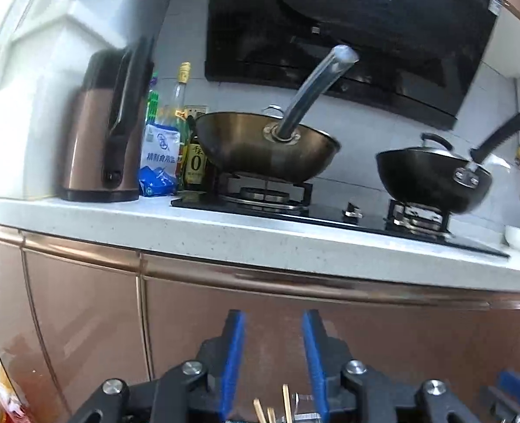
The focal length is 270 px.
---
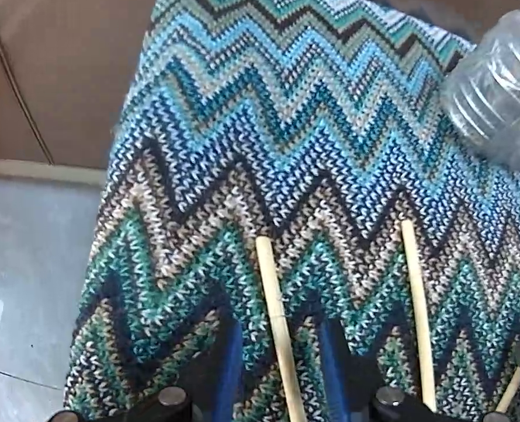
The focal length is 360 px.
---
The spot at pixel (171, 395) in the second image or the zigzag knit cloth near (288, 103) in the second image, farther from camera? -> zigzag knit cloth near (288, 103) in the second image
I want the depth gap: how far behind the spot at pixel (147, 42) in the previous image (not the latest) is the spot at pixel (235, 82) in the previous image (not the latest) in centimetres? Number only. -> 50.1
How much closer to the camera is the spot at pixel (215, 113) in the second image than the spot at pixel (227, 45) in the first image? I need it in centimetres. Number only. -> 53.7
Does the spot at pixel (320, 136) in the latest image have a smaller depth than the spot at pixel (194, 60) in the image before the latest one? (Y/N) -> Y
